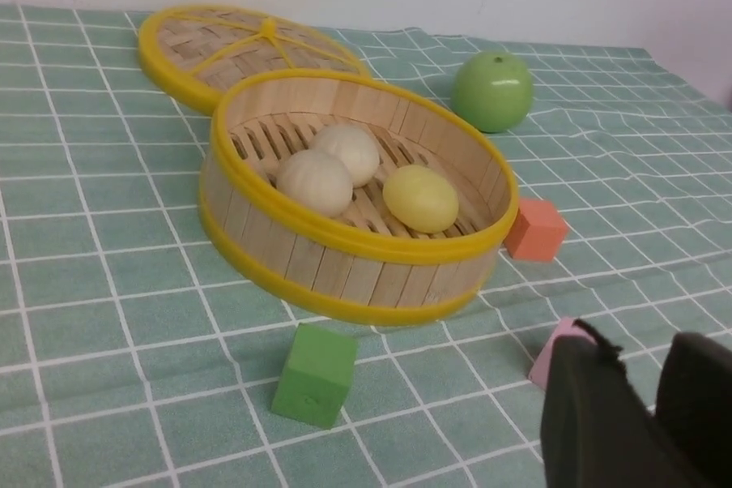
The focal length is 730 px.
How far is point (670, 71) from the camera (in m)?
1.107
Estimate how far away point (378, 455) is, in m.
0.376
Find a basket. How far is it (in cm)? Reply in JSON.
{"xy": [368, 271], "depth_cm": 43.0}
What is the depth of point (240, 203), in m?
0.441
